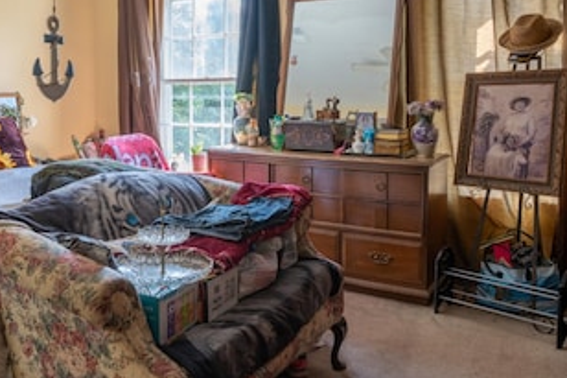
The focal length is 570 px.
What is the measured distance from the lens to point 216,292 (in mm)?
1909

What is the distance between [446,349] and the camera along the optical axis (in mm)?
2874

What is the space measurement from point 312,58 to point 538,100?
1.39 metres

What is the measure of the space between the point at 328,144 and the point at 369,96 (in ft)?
1.41

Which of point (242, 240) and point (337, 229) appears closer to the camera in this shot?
point (242, 240)

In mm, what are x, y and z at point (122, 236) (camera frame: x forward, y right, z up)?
(2141, -617, -181)

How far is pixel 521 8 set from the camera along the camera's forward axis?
3376 millimetres

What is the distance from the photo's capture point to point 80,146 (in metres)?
3.91

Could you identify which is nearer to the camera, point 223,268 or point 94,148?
point 223,268

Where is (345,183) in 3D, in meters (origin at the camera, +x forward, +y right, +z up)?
(3.42, 0.34, 0.04)

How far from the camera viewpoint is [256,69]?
4.06 meters

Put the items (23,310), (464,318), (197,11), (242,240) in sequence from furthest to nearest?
(197,11) → (464,318) → (242,240) → (23,310)

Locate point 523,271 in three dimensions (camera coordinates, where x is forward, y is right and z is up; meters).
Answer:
(3.26, 1.21, -0.41)

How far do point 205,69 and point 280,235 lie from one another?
2.48 metres

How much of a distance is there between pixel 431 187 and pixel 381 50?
93 cm

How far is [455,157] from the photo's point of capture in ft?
11.1

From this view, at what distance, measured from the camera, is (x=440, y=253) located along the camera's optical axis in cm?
327

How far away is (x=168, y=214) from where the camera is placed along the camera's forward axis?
7.48ft

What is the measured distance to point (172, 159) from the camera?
4706 millimetres

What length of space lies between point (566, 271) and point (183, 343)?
2263mm

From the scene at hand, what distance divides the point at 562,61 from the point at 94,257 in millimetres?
2761

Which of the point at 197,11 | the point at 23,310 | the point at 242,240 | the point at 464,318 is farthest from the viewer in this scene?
the point at 197,11
